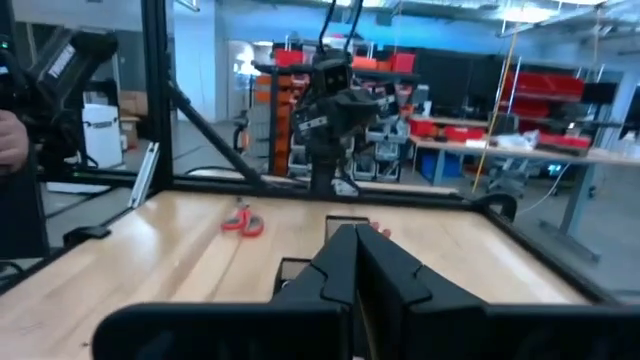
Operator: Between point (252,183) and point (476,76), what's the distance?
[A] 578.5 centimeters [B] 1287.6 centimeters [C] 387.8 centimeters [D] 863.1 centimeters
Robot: C
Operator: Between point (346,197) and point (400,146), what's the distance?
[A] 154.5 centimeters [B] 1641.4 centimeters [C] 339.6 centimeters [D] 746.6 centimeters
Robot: A
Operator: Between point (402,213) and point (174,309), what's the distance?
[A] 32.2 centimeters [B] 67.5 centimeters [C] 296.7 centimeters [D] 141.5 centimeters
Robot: B
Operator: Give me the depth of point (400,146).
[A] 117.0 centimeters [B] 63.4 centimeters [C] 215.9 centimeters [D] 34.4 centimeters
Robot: C
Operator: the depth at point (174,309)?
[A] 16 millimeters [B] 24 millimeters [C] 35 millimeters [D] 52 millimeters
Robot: C
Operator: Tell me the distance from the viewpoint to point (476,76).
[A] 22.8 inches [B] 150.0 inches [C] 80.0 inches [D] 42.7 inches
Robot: B
